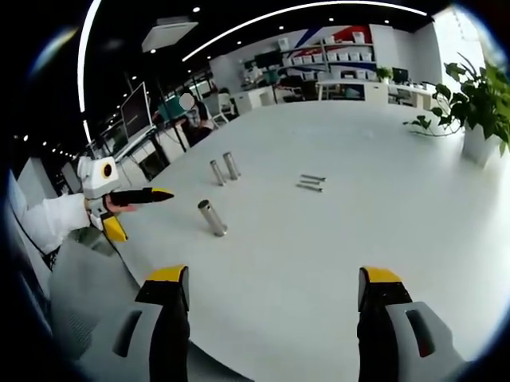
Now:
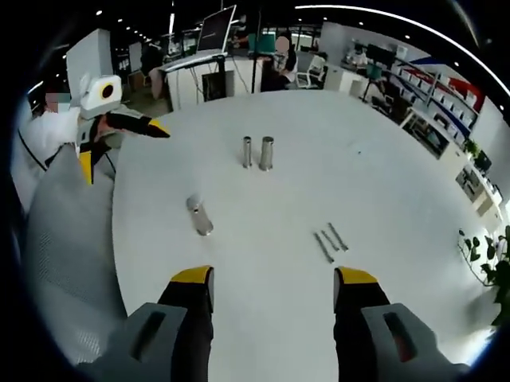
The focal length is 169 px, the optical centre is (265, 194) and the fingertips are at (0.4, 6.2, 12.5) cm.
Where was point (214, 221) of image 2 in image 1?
[225, 222]
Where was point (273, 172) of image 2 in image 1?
[244, 176]
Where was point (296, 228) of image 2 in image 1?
[282, 190]
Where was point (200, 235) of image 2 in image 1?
[219, 236]
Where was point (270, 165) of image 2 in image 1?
[238, 173]
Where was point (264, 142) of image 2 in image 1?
[225, 157]
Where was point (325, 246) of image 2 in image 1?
[309, 185]
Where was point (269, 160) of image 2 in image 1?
[236, 170]
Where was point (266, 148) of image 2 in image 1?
[229, 161]
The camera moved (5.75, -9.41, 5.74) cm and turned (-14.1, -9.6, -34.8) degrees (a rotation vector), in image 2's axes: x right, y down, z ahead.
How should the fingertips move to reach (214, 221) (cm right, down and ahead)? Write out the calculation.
Match in image 1: (225, 222)
Lens distortion: small
Corrected for the turn = (225, 222) rotated by (14.1, 9.6, 34.8) degrees = (256, 163)
Parallax in y = 163 − 221 = -58 px
Pixels from centre = 163 − 194 = -31 px
Depth = (focal length × move down − pixels from centre × move ahead) ÷ parallax = (169 × (-9.41) − (-31) × 5.74) ÷ (-58) = (-1590.29 − (-177.94)) ÷ (-58) = -1412.35 ÷ (-58) = 24.4 cm
Right of the camera ≈ -7.5 cm
Down from the camera ≈ 4.0 cm
From the fingertips = (right, down, depth) − fingertips = (-7.5, 4.0, 24.4) − (0.4, 6.2, 12.5) = (-7.9, -2.2, 11.9) cm
If I closed now, would that point be between the fingertips? no
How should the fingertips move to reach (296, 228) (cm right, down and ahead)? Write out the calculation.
Match in image 1: (282, 190)
Lens distortion: small
Corrected for the turn = (282, 190) rotated by (14.1, 9.6, 34.8) degrees = (323, 169)
Parallax in y = 169 − 228 = -59 px
Pixels from centre = 169 − 194 = -25 px
Depth = (focal length × move down − pixels from centre × move ahead) ÷ parallax = (169 × (-9.41) − (-25) × 5.74) ÷ (-59) = (-1590.29 − (-143.5)) ÷ (-59) = -1446.79 ÷ (-59) = 24.5 cm
Right of the camera = (x − centre x) × depth ÷ focal length = (296 − 265) × 24.5 ÷ 169 = 4.5 cm
Down from the camera = (y − centre y) × depth ÷ focal length = (228 − 194) × 24.5 ÷ 169 = 4.9 cm
From the fingertips = (right, down, depth) − fingertips = (4.5, 4.9, 24.5) − (0.4, 6.2, 12.5) = (4.1, -1.3, 12.0) cm
If I closed now, would that point be between the fingertips? no
